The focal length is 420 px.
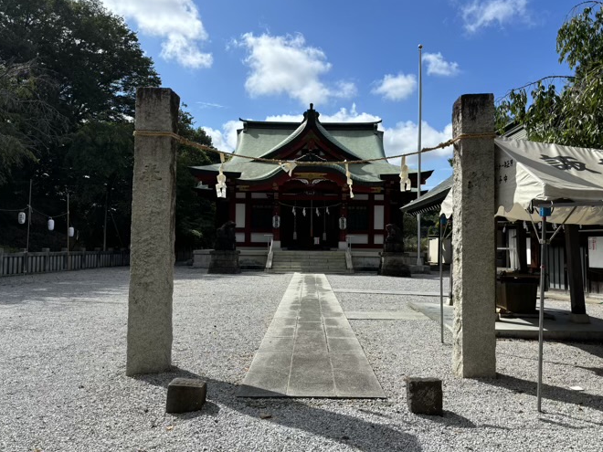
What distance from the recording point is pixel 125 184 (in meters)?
24.3

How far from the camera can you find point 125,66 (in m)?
27.5

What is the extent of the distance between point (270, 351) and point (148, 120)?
2.93 metres

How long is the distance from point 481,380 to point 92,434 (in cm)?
339

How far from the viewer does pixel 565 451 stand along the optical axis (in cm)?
273

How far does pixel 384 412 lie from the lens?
3.34m

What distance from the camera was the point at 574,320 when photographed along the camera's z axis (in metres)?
6.54

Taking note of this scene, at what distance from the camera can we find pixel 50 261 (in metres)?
17.4

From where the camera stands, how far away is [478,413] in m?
3.32

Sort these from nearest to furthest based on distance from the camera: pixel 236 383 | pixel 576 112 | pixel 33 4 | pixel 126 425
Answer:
1. pixel 126 425
2. pixel 236 383
3. pixel 576 112
4. pixel 33 4

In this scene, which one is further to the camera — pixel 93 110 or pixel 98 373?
pixel 93 110

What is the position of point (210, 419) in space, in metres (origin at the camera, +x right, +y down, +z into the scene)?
(-0.67, 1.44, 3.16)

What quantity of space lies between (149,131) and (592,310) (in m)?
9.20

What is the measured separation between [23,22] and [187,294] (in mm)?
22475

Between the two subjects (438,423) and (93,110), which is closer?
(438,423)

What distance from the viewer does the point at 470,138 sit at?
13.6 feet

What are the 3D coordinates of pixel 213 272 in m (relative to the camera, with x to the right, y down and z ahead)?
(-3.69, 1.95, 17.76)

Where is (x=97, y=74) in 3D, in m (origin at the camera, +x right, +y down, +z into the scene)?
(-12.68, -9.42, 26.22)

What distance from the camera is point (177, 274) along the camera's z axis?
679 inches

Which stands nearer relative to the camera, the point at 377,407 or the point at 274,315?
the point at 377,407

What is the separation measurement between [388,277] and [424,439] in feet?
46.6

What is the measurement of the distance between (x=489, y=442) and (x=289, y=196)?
19.1m

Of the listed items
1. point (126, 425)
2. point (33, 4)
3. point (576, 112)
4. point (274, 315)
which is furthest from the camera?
point (33, 4)
